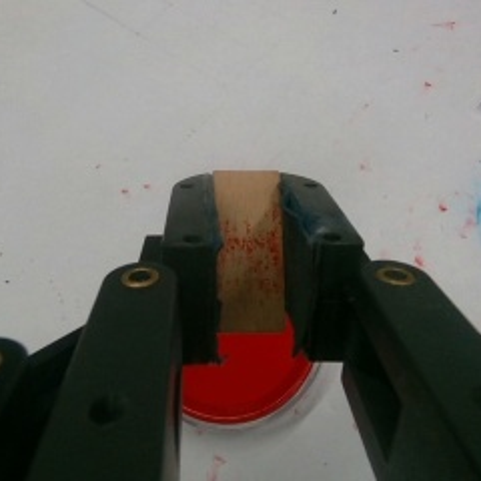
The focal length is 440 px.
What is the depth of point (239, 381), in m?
0.17
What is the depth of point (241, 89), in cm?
24.3
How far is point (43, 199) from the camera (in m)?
0.23
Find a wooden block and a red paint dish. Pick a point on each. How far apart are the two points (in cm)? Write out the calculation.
Wooden block: at (249, 263), depth ≈ 10.5 cm
Red paint dish: at (239, 391), depth ≈ 16.8 cm
Offset in the image plane ≈ 5.3 cm
Depth offset = 16.8 − 10.5 = 6.3 cm
Distance = √(offset in the image plane² + depth offset²) = √(5.3² + 6.3²) = 8.2 cm
